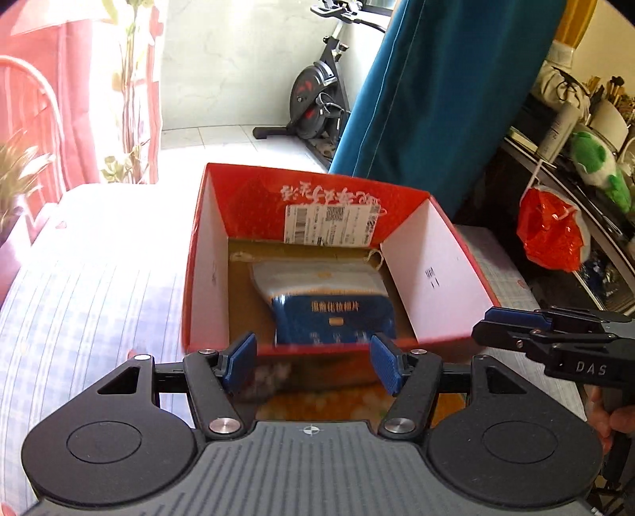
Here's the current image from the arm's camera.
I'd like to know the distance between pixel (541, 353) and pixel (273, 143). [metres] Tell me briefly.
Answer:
Around 1.813 m.
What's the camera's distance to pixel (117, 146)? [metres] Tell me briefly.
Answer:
Somewhere near 0.565 m.
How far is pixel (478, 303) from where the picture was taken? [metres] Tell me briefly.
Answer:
Depth: 0.295 m.
